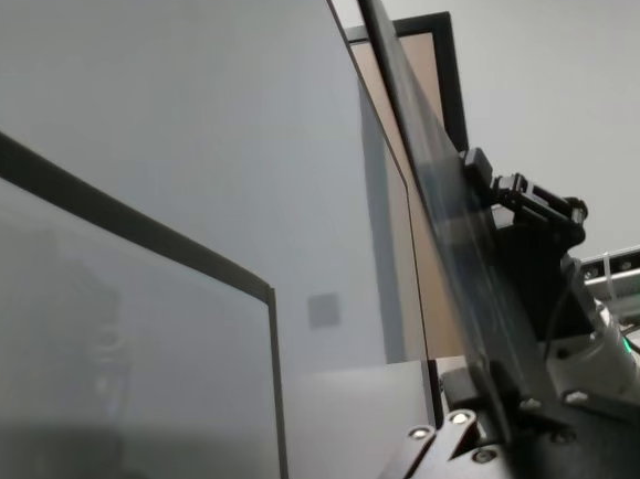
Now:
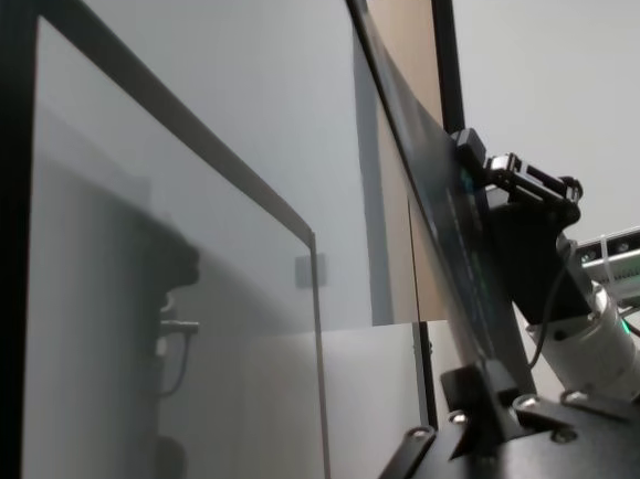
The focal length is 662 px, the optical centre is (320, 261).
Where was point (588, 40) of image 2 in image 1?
[589, 72]
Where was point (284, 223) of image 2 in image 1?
[231, 283]
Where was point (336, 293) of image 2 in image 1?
[305, 343]
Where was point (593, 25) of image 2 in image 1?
[593, 57]
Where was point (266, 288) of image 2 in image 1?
[204, 350]
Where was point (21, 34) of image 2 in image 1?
out of view
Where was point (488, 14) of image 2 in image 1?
[488, 52]
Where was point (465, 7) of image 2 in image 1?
[466, 45]
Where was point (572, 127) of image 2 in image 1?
[577, 158]
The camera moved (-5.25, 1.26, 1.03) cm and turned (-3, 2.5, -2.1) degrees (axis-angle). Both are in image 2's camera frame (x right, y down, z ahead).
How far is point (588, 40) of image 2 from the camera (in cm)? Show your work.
In image 1: (589, 72)
Lens distortion: small
Without the rotation = (589, 72) rotated by (3, -2.5, 2.1) degrees = (567, 47)
Shift in x = 567 - 588 = -21 px
Pixels from centre = 567 - 320 = 247 px
Depth = (focal length × move right - pixels from centre × move ahead) / shift = (662 × (-5.25) - 247 × 1.03) / (-21) = (-3475.5 - 254.41) / (-21) = -3729.91 / (-21) = 177.6 cm
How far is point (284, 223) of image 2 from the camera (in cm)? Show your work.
In image 1: (231, 283)
Lens distortion: small
Without the rotation = (231, 283) rotated by (3, -2.5, 2.1) degrees = (201, 245)
Shift in x = 201 - 284 = -83 px
Pixels from centre = 201 - 320 = -119 px
Depth = (focal length × move right - pixels from centre × move ahead) / shift = (662 × (-5.25) - (-119) × 1.03) / (-83) = (-3475.5 - (-122.57)) / (-83) = -3352.93 / (-83) = 40.4 cm
